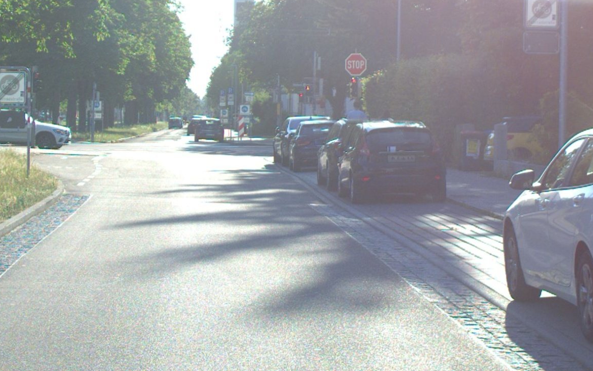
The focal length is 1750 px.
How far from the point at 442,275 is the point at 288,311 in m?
3.86

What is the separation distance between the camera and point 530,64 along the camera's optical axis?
47.7m

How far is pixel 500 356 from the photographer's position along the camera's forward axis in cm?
1119

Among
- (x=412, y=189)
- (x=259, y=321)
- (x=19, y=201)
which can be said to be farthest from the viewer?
(x=412, y=189)

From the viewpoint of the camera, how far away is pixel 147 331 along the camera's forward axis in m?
11.8

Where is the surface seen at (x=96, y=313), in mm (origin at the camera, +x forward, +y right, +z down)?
(12852, -1478, 940)

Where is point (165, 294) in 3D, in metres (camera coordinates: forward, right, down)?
(14.16, -1.06, 0.88)

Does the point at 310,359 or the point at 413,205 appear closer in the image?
the point at 310,359

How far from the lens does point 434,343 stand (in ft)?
38.8

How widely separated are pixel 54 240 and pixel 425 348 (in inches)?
349

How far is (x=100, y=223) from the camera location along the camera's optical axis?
882 inches

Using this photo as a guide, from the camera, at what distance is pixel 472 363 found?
10933 mm

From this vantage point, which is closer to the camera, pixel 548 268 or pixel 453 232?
pixel 548 268

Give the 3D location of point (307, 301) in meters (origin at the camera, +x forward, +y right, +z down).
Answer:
(13.96, 0.09, 0.92)

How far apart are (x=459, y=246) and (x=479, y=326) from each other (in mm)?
7192

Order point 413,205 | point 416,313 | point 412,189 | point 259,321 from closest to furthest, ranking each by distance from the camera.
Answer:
1. point 259,321
2. point 416,313
3. point 413,205
4. point 412,189

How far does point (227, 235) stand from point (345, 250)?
2.56m

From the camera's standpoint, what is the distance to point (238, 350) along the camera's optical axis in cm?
1103

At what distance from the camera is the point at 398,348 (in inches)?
442

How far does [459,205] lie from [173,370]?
19587 mm

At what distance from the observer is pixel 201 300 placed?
1377 centimetres

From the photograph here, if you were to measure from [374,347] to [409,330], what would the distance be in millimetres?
913
